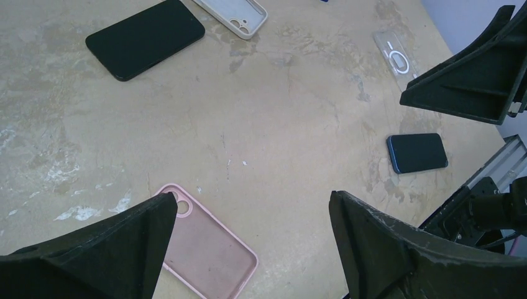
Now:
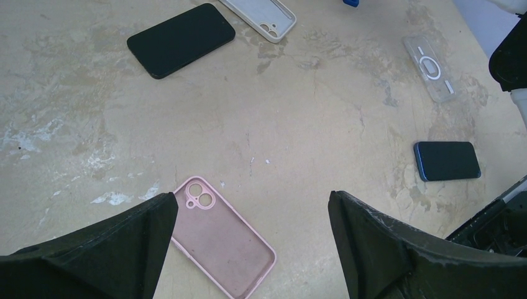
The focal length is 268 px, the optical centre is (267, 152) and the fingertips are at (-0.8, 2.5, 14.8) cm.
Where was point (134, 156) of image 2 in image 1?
[101, 166]
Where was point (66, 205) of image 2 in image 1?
[24, 225]
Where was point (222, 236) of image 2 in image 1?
[202, 244]
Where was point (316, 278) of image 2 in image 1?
[298, 278]
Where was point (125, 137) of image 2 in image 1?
[90, 146]
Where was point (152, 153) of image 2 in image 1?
[121, 161]
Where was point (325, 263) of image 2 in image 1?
[307, 261]
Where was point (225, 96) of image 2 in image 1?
[197, 97]
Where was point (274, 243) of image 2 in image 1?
[255, 247]
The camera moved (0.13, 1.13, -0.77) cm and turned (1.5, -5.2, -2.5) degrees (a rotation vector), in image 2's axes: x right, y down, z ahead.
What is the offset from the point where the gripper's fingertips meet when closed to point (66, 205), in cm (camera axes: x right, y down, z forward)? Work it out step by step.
In image 1: (24, 225)
Lens distortion: small
Without the rotation = (24, 225) rotated by (-1.5, 5.2, 2.5) degrees = (61, 217)
Disparity in y = 217 - 205 = 12 px
Pixels from centre = 217 - 152 = 65 px
Depth = (focal length * move down - pixels from centre * move ahead) / disparity = (268 * 1.13 - 65 * (-0.77)) / 12 = (302.84 - (-50.05)) / 12 = 352.89 / 12 = 29.4 cm
Right of the camera: about -22.4 cm
Down from the camera: about 6.0 cm
Offset = (right, down, depth) - fingertips = (-22.4, 6.0, 29.4) - (-0.8, 2.5, 14.8) = (-21.6, 3.5, 14.6) cm
Is that point where the fingertips would close? no
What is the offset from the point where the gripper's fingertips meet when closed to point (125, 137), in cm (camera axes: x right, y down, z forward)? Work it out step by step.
In image 1: (90, 146)
Lens distortion: small
Without the rotation = (90, 146) rotated by (-1.5, 5.2, 2.5) degrees = (123, 146)
Disparity in y = 146 - 137 = 9 px, too small to triangulate
Estimated depth: about 32.8 cm
Right of the camera: about -17.5 cm
Down from the camera: about -1.7 cm
Offset = (right, down, depth) - fingertips = (-17.5, -1.7, 32.8) - (-0.8, 2.5, 14.8) = (-16.7, -4.2, 18.0) cm
Is that point where the fingertips would close? no
